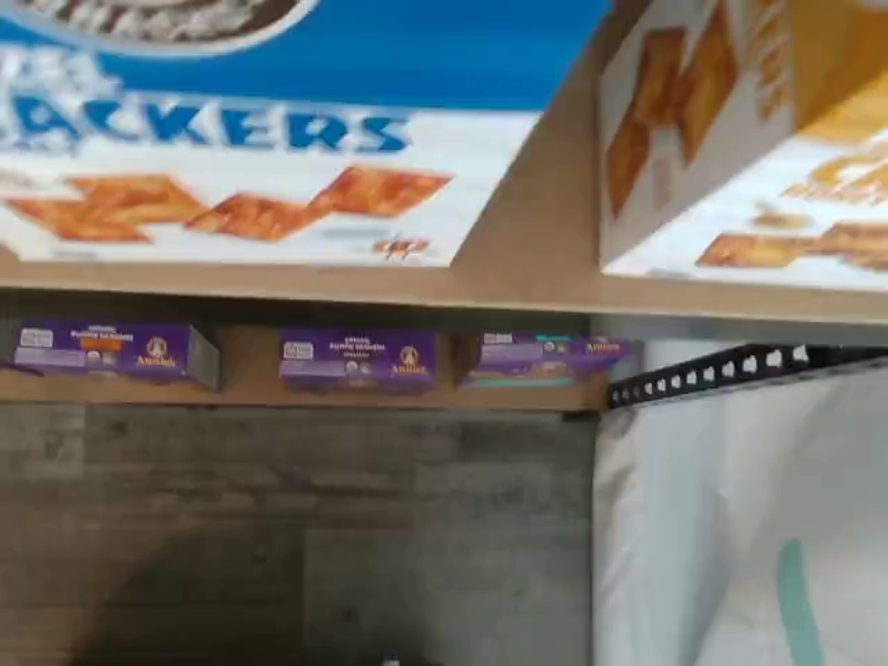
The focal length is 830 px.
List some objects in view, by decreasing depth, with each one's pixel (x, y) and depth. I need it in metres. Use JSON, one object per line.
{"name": "purple snack box", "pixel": [490, 360], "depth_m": 0.766}
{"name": "purple snack box", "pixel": [387, 361], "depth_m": 0.743}
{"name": "purple snack box", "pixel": [158, 353], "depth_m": 0.720}
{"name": "black perforated metal strip", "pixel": [755, 365], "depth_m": 0.621}
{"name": "yellow cracker box", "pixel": [741, 140], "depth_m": 0.192}
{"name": "blue cracker box", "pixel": [362, 132], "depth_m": 0.170}

